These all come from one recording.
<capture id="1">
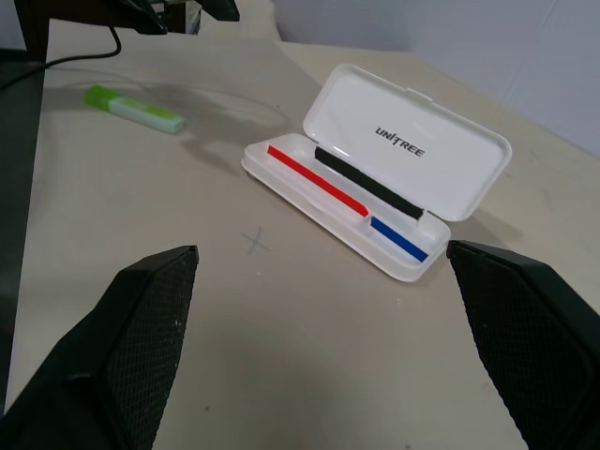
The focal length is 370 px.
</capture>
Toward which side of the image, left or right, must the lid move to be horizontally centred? Left.
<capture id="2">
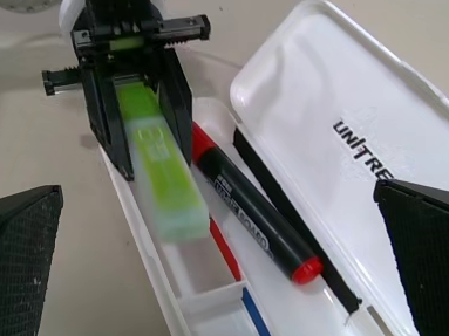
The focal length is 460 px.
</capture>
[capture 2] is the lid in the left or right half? Right.
